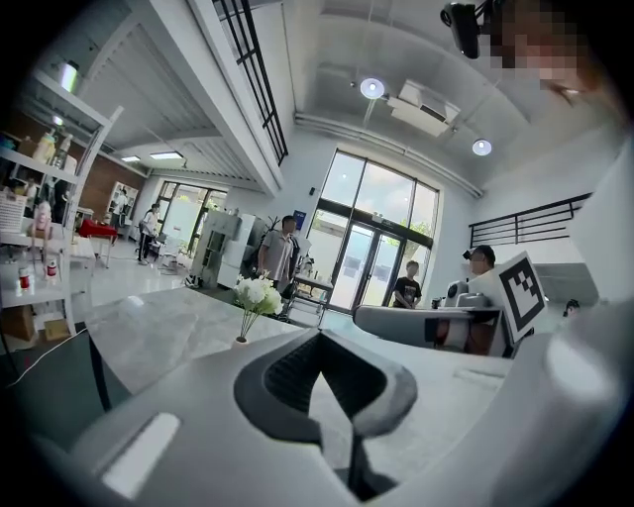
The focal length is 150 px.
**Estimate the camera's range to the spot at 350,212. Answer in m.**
3.73 meters

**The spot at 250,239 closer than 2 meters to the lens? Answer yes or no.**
No

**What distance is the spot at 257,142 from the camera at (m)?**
1.92 meters

